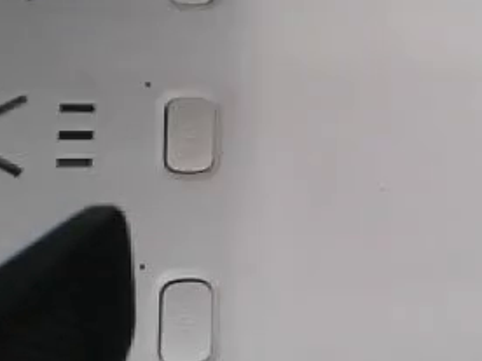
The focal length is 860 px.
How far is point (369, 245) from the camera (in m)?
0.23
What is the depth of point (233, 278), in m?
0.20
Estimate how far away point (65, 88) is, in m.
0.20
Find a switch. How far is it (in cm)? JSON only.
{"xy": [185, 300], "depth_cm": 19.6}
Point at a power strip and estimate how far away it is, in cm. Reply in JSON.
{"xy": [89, 79], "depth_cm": 20.4}
